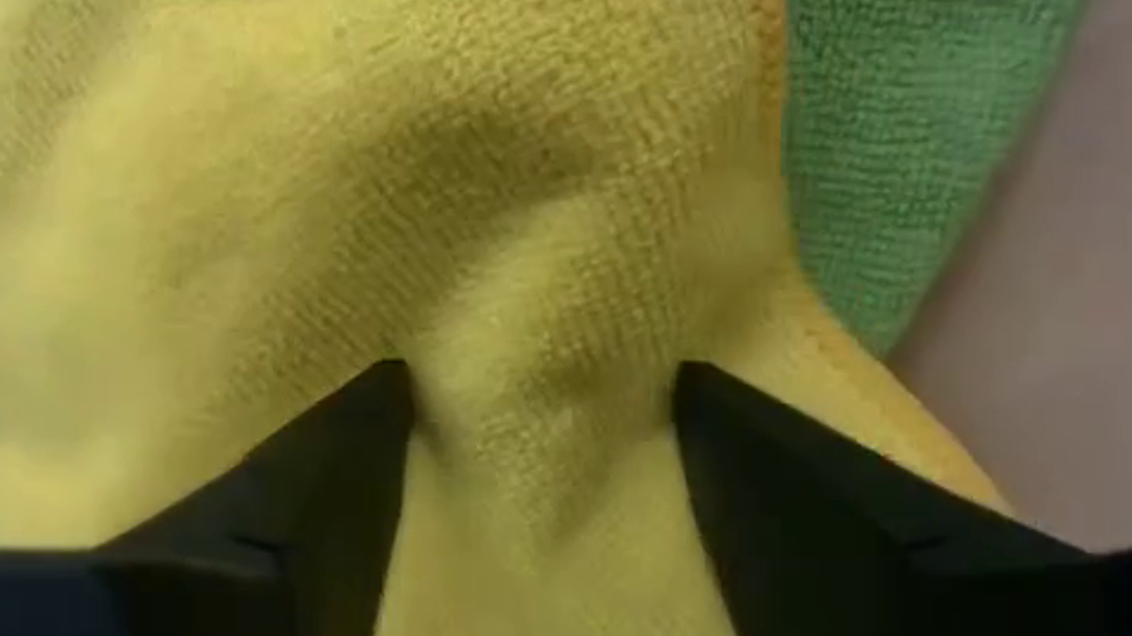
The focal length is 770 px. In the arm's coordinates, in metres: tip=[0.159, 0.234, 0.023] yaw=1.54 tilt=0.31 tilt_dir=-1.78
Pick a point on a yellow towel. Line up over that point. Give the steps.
Yellow towel: at (549, 428)
Where the gripper would land: (553, 401)
Offset right in the picture ≈ 0.000 m
Offset up in the picture ≈ -0.001 m
Picture right, in the arm's axes = (cos(yaw), sin(yaw)) = (cos(1.54), sin(1.54)) = (0.031, 1.000)
Picture up, in the arm's axes = (-sin(yaw), cos(yaw)) = (-1.000, 0.031)
Move = offset right × picture right + offset up × picture up = 0.000 × (0.031, 1.000) + (-0.001) × (-1.000, 0.031) = (0.001, 0.000) m
Goal = tip + move = (0.159, 0.234) + (0.001, 0.000) = (0.160, 0.234) m
Distance to move = √(0.001² + 0.000²) = 0.001 m
Lined up before moving (within 0.02 m)? 0.001 < 0.02, so yes
